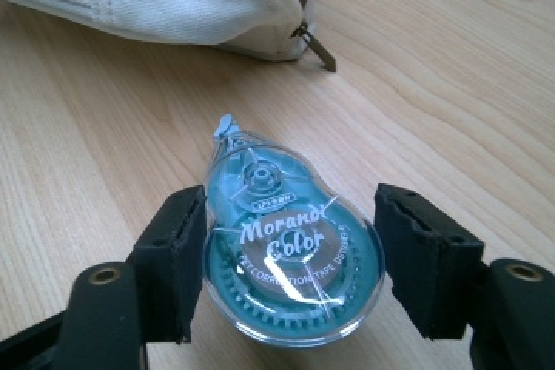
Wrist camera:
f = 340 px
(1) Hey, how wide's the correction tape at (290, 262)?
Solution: Around 5.9 centimetres, I'd say.
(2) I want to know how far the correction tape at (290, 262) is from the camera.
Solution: Close to 8.1 centimetres.
